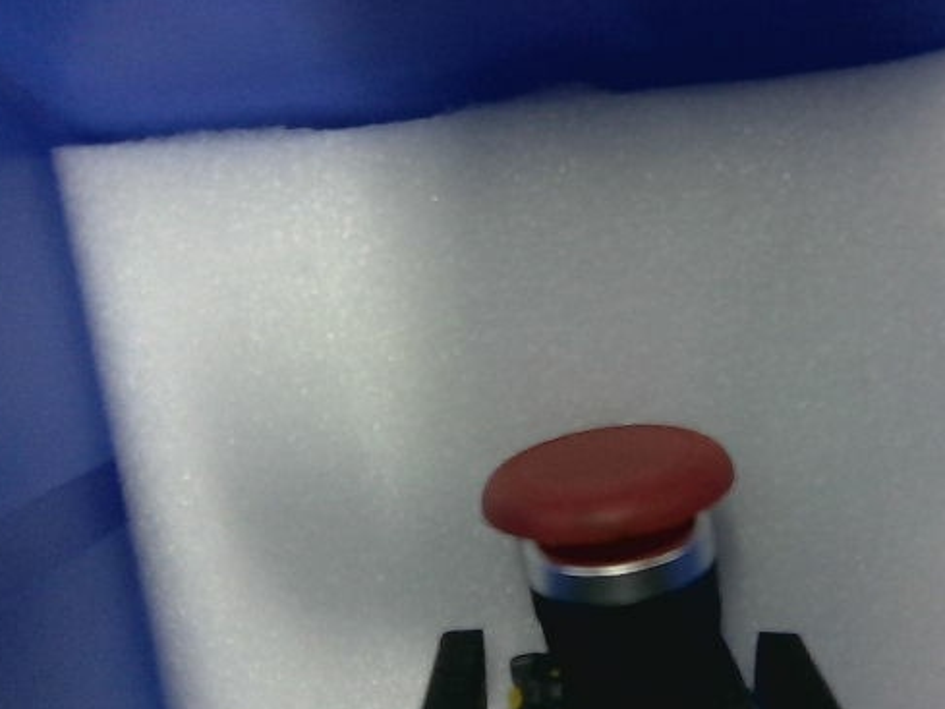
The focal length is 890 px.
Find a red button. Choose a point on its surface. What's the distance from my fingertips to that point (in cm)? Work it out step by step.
Where the fingertips would meet: at (632, 679), depth ≈ 16.0 cm
Red button: at (611, 485), depth ≈ 15.2 cm
Ahead = object depth − fingertip depth = 15.2 − 16.0 = -0.8 cm
Right of the fingertips ≈ -0.4 cm
Down from the fingertips ≈ -3.6 cm
Distance = √(ahead² + right² + down²) = √((-0.8)² + (-0.4)² + (-3.6)²) = 3.7 cm
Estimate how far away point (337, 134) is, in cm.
17.4
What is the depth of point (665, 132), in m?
0.176
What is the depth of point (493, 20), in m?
0.152
